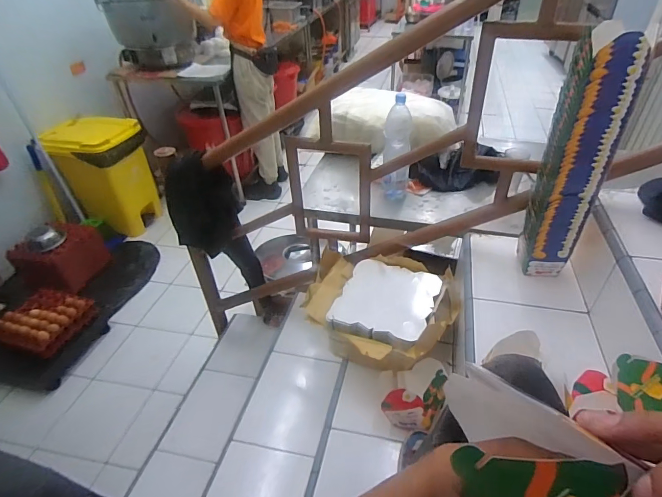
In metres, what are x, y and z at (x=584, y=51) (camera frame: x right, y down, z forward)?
(0.452, -0.350, 0.649)

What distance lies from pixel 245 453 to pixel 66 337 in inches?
42.90

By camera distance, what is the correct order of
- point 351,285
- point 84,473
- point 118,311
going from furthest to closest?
1. point 118,311
2. point 84,473
3. point 351,285

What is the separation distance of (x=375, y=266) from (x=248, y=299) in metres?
0.667

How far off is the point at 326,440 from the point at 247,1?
2.187m

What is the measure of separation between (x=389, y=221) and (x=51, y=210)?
199.3 cm

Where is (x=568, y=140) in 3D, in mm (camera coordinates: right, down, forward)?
(469, -213, 724)

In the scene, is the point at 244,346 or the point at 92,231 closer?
the point at 244,346

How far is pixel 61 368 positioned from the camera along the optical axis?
1.748 m

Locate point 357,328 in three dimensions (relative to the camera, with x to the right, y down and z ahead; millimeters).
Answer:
(68, 195, 943)

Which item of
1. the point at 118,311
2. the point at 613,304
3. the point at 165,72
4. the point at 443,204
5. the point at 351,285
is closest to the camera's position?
the point at 613,304

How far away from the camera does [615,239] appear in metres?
0.808

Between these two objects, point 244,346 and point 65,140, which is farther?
point 65,140

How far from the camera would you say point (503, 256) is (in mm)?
1009

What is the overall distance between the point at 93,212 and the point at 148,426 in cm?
115.8

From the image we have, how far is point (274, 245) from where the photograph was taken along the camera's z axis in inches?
67.00

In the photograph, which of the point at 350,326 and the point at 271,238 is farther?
the point at 271,238

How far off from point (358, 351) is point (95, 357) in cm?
149.5

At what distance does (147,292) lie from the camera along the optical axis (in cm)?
204.9

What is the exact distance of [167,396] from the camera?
5.584ft

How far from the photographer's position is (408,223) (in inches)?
49.33

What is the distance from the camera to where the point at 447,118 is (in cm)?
131.6

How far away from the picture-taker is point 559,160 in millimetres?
753
